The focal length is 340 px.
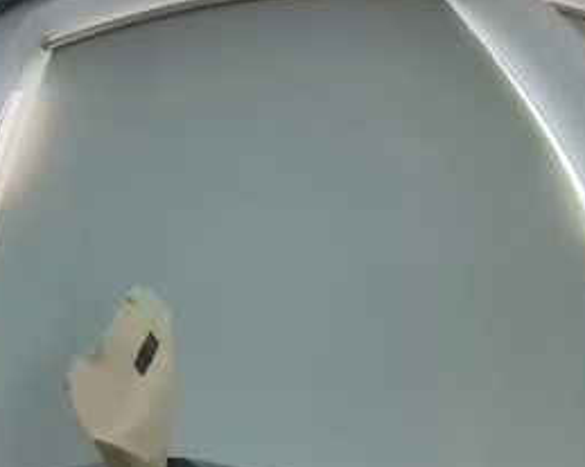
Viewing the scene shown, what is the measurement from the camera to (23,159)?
767mm

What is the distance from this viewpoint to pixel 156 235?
2.189 ft

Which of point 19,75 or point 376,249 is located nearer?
point 376,249

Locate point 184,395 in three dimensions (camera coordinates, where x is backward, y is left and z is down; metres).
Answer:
(-0.511, 0.168, 0.273)

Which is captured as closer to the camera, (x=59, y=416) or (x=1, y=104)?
(x=59, y=416)

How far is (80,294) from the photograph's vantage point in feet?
1.91

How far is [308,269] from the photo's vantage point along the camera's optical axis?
25.95 inches

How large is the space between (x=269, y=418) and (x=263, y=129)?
63.9 centimetres

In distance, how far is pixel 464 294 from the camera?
2.191ft

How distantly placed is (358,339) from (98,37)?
1344mm

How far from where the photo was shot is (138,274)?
61.9cm

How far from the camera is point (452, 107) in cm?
94.2

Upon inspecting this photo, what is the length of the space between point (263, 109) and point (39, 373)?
80.9 centimetres

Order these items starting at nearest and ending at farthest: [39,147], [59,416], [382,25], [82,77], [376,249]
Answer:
[59,416], [376,249], [39,147], [82,77], [382,25]

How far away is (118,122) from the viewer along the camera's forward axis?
84.1 cm

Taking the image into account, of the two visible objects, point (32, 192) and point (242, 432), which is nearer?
point (242, 432)

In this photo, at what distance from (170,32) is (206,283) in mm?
957

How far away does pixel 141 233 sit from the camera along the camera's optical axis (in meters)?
0.67

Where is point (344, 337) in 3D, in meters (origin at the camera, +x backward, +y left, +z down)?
(-0.599, -0.095, 0.175)

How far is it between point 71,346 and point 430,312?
67.6 cm

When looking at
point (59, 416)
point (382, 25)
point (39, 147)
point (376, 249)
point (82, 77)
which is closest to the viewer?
point (59, 416)

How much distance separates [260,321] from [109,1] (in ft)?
4.17

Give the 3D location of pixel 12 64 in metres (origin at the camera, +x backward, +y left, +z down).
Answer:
(-0.843, 0.863, -0.625)
